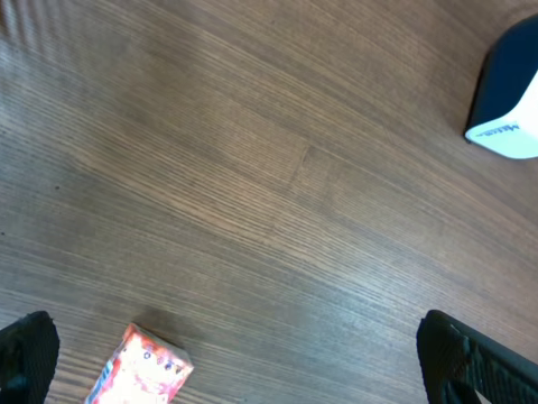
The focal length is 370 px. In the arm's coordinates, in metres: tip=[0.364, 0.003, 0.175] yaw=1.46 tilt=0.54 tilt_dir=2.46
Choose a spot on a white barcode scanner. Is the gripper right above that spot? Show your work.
White barcode scanner: at (534, 111)
Going straight down, the gripper lands at: (161, 245)
Error right in the image ~ 0.306 m
Error up in the image ~ 0.113 m
Image right, in the arm's axes = (cos(yaw), sin(yaw)) = (cos(1.46), sin(1.46)) = (0.111, 0.994)
Image up, in the arm's axes = (-sin(yaw), cos(yaw)) = (-0.994, 0.111)
Move = error right * image right + error up * image up = 0.306 * (0.111, 0.994) + 0.113 * (-0.994, 0.111) = (-0.078, 0.317) m
New position = tip + move = (0.364, 0.003) + (-0.078, 0.317) = (0.286, 0.320) m
Length of the move = sqrt((-0.078)**2 + 0.317**2) = 0.326 m
Lined up (within 0.02 m)? 0.326 >= 0.02, so no
